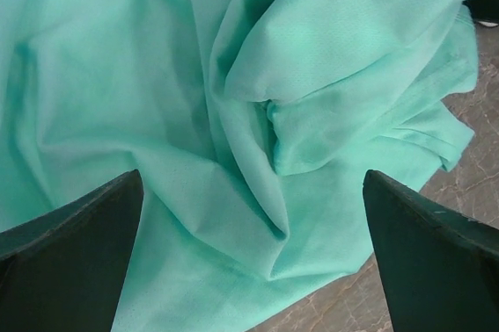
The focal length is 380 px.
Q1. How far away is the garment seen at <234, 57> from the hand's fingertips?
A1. 6.7 cm

